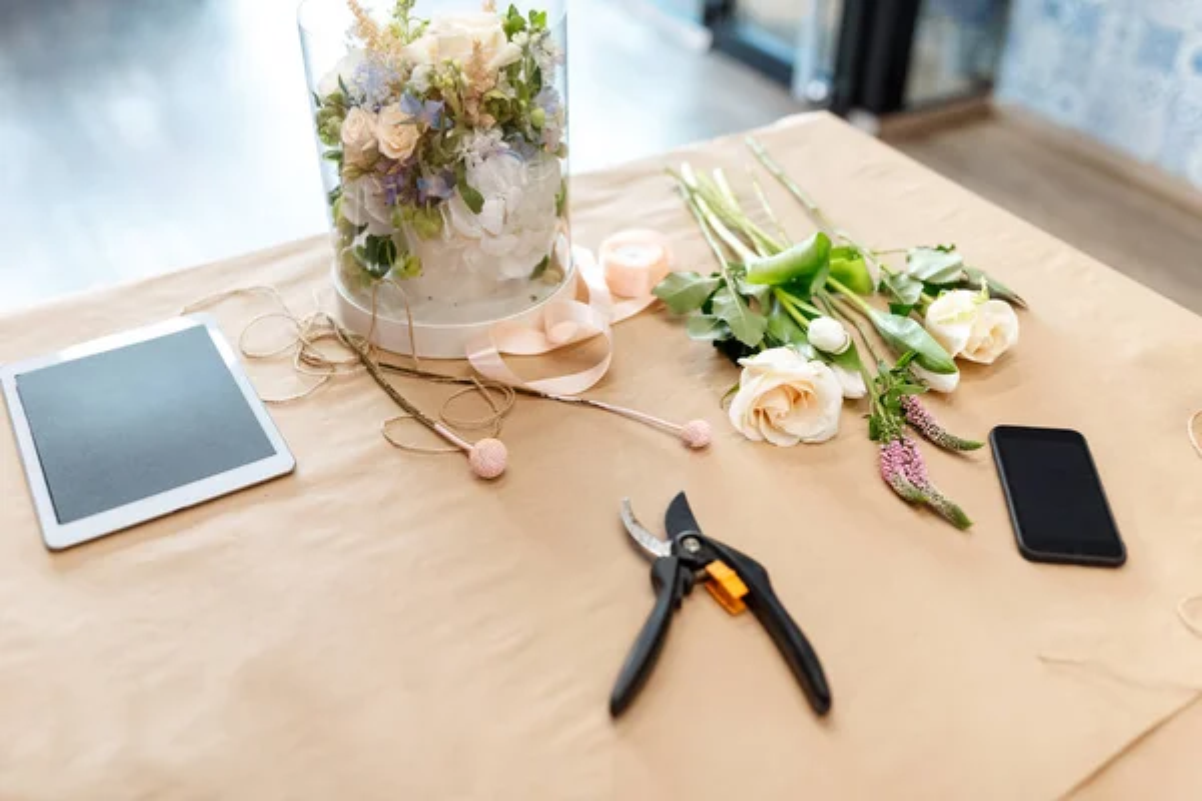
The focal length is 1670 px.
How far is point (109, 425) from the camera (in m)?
1.347
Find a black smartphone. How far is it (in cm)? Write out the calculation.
Pixel: (1056, 497)
Edge pixels: (1012, 427), (1098, 565)
Apparent size = √((1098 - 1012)² + (565 - 427)²) = 163 px
True size ≈ 12.7 cm
Depth = focal length · true size / apparent size = 1670 · 12.7 / 163 = 130.1 cm
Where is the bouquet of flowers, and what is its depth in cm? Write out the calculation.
Pixel: (832, 329)
Edge pixels: (676, 181), (980, 445)
Apparent size = √((980 - 676)² + (445 - 181)²) = 403 px
True size ≈ 34.8 cm
Depth = focal length · true size / apparent size = 1670 · 34.8 / 403 = 144.2 cm
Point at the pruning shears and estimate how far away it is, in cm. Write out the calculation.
Pixel: (724, 587)
Edge pixels: (622, 521), (830, 691)
Apparent size = √((830 - 622)² + (691 - 521)²) = 269 px
True size ≈ 19.5 cm
Depth = focal length · true size / apparent size = 1670 · 19.5 / 269 = 121.1 cm
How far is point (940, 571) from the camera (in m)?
1.245
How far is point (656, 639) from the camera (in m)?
1.170
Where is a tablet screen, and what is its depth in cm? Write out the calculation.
Pixel: (137, 423)
Edge pixels: (35, 441), (247, 403)
Apparent size = √((247 - 35)² + (441 - 403)²) = 215 px
True size ≈ 17.4 cm
Depth = focal length · true size / apparent size = 1670 · 17.4 / 215 = 135.2 cm
